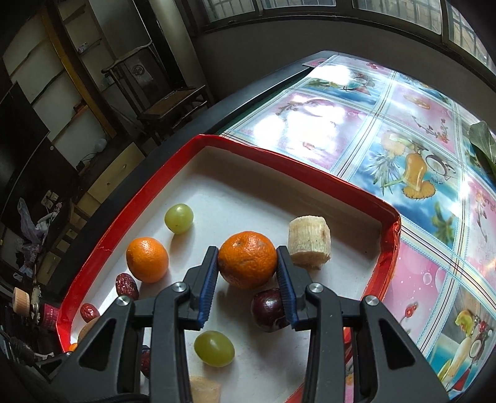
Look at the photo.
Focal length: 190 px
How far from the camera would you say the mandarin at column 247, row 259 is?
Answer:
around 10.2 centimetres
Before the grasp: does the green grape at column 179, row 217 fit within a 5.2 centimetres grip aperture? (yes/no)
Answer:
yes
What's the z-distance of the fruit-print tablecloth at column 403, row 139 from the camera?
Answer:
around 15.9 centimetres
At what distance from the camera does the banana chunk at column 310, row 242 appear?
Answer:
around 10.3 centimetres
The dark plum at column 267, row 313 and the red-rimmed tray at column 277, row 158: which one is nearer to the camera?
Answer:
the dark plum
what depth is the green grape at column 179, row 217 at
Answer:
around 14.7 centimetres
